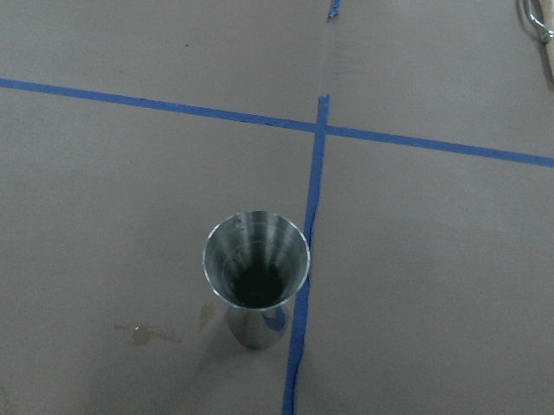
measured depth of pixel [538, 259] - 31.5 cm
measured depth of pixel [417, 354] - 27.7 cm
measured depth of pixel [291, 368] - 26.9 cm
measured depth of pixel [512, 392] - 26.7 cm
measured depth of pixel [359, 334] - 28.2 cm
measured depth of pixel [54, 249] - 30.1 cm
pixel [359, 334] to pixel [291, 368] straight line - 5.3 cm
